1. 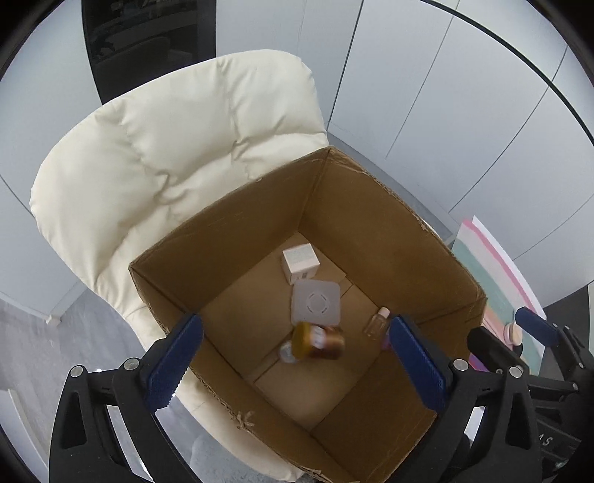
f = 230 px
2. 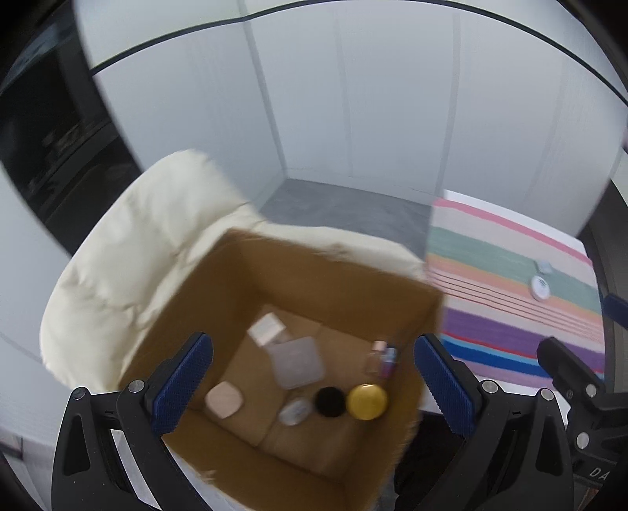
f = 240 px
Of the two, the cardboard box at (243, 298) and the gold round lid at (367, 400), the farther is the cardboard box.
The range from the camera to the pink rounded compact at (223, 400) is 35.2 cm.
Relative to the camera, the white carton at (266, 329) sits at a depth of 39.1 cm.
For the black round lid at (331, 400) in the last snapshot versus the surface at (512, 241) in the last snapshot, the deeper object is the surface at (512, 241) in the last snapshot.
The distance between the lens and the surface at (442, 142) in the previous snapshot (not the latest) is 82.2 cm.
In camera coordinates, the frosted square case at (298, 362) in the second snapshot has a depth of 37.3 cm.
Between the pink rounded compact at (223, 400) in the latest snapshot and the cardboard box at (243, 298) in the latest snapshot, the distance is 18.9 cm.
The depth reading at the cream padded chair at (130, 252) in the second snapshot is 32.4 cm.
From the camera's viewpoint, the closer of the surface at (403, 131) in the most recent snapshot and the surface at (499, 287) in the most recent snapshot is the surface at (499, 287) in the most recent snapshot.
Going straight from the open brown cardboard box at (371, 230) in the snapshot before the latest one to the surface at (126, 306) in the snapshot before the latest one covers 34.9 cm.
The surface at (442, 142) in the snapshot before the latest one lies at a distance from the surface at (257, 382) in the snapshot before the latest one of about 113.8 cm.
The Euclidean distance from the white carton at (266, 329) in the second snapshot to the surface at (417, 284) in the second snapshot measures 25.7 cm.
